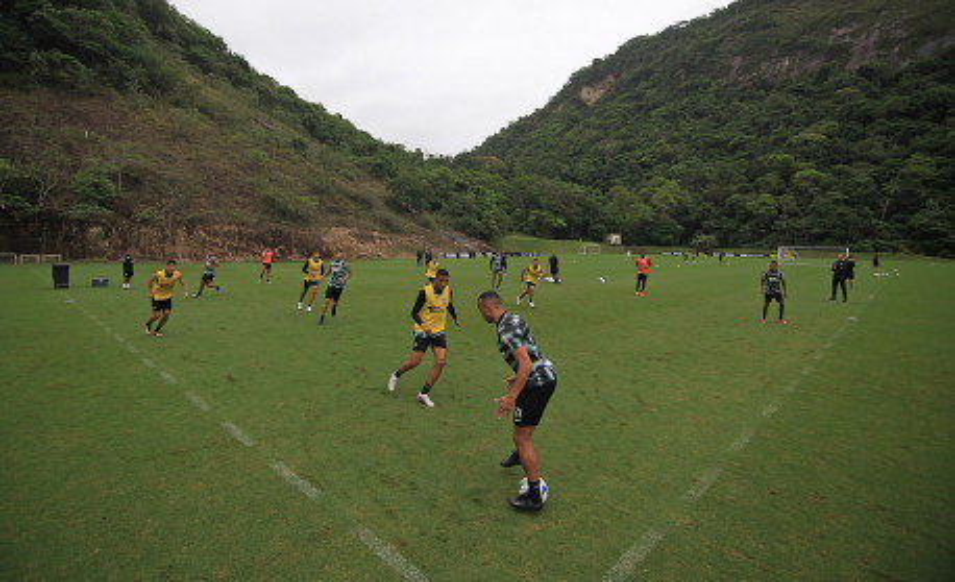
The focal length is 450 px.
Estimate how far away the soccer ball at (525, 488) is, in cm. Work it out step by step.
Edge pixels: (517, 491), (548, 491)
True span ≈ 30.2 cm
Span in pixels = 548 - 517 = 31 px
Depth = focal length * true span / span in pixels = 450 * 30.2 / 31 = 438.4 cm
